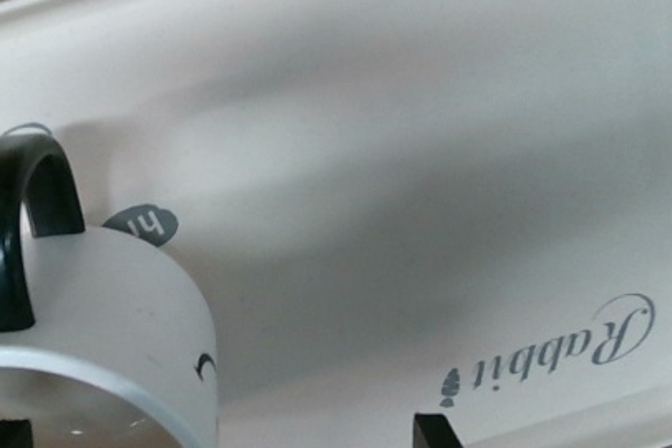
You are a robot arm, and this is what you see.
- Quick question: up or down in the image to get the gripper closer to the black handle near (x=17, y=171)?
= up
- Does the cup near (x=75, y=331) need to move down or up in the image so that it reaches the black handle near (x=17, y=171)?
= up
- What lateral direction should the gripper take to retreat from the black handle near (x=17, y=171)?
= right
